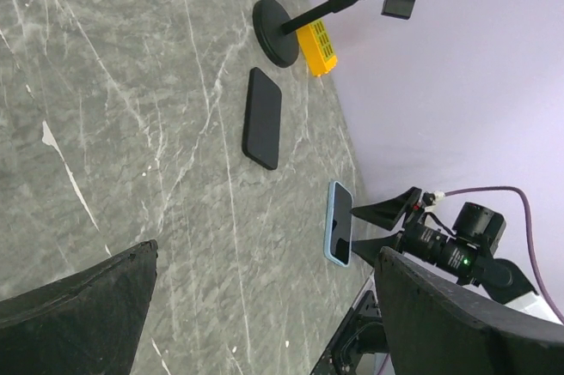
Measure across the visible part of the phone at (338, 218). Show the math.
Actual span ≈ 15.2 cm
Endpoints: (336, 263), (340, 183)
Span in pixels = √((340 - 336)² + (263 - 183)²) = 80 px
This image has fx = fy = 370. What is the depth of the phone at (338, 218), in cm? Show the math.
Distance = focal length · actual span / span in pixels = 370 · 15.2 / 80 = 70.3 cm
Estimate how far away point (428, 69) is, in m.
0.717
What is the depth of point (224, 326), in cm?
43.0
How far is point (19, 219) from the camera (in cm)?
27.8
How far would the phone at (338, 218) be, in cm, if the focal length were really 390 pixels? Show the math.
Distance = focal length · actual span / span in pixels = 390 · 15.2 / 80 = 74.1 cm
